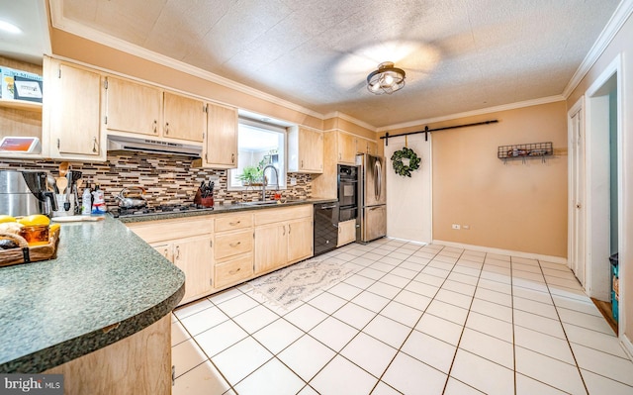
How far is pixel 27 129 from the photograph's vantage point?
74.9 inches

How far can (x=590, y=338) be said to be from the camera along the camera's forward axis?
5.87 ft

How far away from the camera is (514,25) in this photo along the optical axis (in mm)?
1979

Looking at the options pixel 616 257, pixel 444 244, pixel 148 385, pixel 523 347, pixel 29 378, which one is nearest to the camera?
pixel 29 378

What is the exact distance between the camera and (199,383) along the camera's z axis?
55.4 inches

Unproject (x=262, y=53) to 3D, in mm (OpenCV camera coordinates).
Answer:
(-552, -1469, 2373)

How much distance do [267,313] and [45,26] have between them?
2574 mm

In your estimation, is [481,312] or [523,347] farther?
[481,312]

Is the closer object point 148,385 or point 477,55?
point 148,385

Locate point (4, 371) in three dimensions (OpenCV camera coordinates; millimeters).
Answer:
(-471, 263, 350)

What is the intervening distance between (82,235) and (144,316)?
118 centimetres

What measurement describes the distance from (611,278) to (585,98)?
6.36ft

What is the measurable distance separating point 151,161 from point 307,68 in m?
2.02

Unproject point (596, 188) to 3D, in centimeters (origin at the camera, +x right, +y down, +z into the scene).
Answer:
(297, -9, 245)

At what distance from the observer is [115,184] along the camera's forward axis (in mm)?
2295

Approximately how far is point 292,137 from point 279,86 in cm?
95

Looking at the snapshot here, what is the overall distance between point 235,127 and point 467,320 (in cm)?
319

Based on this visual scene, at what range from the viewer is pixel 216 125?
9.04 feet

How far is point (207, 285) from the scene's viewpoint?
2.37 meters

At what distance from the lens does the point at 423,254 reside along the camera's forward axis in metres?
3.87

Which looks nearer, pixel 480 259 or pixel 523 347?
pixel 523 347

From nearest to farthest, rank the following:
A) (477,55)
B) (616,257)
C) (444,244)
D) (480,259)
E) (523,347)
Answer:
(523,347)
(616,257)
(477,55)
(480,259)
(444,244)

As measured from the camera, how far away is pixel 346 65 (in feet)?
8.61
